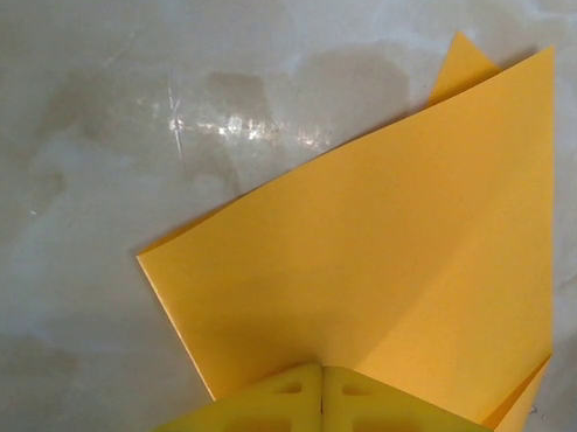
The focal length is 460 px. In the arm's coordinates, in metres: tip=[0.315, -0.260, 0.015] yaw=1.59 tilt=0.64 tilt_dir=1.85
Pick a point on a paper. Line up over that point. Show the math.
Paper: pixel (391, 262)
Where the gripper would land: (318, 386)
Offset right in the picture ≈ 0.016 m
Offset up in the picture ≈ 0.025 m
Picture right, in the arm's axes = (cos(yaw), sin(yaw)) = (cos(1.59), sin(1.59)) = (-0.019, 1.000)
Picture up, in the arm's axes = (-sin(yaw), cos(yaw)) = (-1.000, -0.019)
Move = offset right * picture right + offset up * picture up = 0.016 * (-0.019, 1.000) + 0.025 * (-1.000, -0.019) = (-0.025, 0.016) m
New position = tip + move = (0.315, -0.260) + (-0.025, 0.016) = (0.290, -0.244) m
Distance to move = sqrt((-0.025)^2 + 0.016^2) = 0.030 m
Lined up before moving (within 0.02 m)? 0.030 >= 0.02, so no
